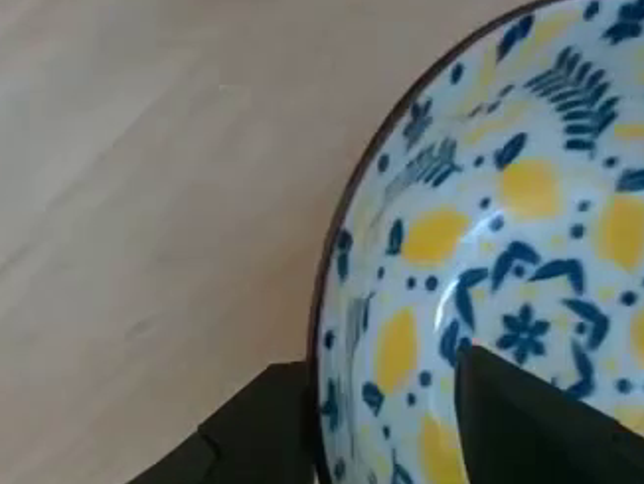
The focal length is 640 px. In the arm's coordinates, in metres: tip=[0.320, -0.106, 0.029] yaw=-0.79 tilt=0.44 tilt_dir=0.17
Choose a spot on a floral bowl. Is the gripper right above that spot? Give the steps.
Floral bowl: at (637, 214)
Spot straight below the gripper: (308, 337)
Gap right in the image ≈ 0.066 m
Gap up in the image ≈ 0.029 m
Image right, in the arm's axes = (cos(yaw), sin(yaw)) = (cos(-0.79), sin(-0.79)) = (0.704, -0.710)
Image up, in the arm's axes = (-sin(yaw), cos(yaw)) = (0.710, 0.704)
Move = gap right × image right + gap up × image up = 0.066 × (0.704, -0.710) + 0.029 × (0.710, 0.704) = (0.067, -0.026) m
Goal = tip + move = (0.320, -0.106) + (0.067, -0.026) = (0.387, -0.132) m
Distance to move = √(0.067² + (-0.026)²) = 0.072 m
Lined up (within 0.02 m)? 0.072 ≥ 0.02, so no
